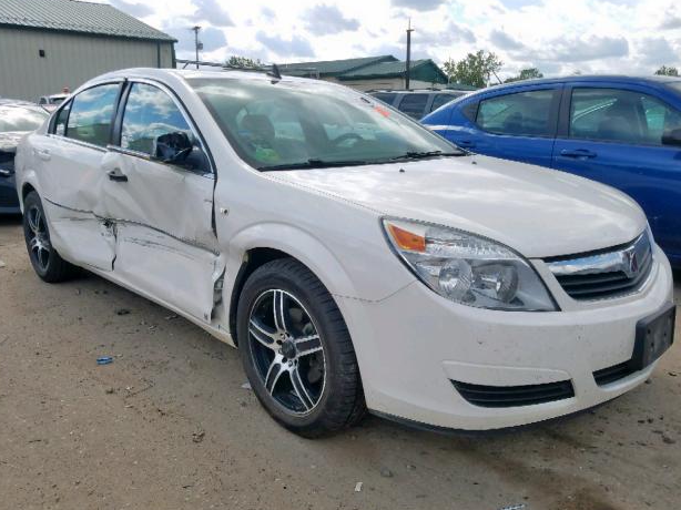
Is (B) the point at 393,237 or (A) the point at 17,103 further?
(A) the point at 17,103

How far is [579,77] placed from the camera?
522 centimetres

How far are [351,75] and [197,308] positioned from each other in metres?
37.6

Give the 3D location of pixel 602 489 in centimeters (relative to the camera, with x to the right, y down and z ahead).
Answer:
(100, 90, 241)

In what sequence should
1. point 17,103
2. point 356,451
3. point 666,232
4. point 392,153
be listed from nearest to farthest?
point 356,451 < point 392,153 < point 666,232 < point 17,103

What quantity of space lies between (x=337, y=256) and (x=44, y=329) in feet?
8.40

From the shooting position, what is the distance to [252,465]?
8.54ft

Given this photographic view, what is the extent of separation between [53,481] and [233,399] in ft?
2.97

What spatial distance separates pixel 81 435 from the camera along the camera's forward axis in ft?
9.28

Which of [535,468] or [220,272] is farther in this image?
[220,272]

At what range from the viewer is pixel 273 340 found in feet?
9.24

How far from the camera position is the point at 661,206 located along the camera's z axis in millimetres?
4483

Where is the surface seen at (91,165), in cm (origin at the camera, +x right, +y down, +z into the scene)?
(-159, -57, 403)

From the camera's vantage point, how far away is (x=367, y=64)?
42.5 metres

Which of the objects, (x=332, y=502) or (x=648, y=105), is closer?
(x=332, y=502)

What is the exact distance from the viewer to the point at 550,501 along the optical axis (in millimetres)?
2352

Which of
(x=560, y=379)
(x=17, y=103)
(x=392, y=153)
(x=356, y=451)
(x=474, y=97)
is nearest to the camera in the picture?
(x=560, y=379)

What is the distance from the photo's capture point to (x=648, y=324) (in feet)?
7.94

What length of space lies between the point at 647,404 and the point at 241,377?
205cm

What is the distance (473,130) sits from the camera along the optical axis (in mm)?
5822

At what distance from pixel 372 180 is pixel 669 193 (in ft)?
8.89

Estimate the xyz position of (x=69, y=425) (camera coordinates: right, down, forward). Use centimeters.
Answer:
(-125, 78, 291)

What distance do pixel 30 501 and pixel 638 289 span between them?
2500 mm
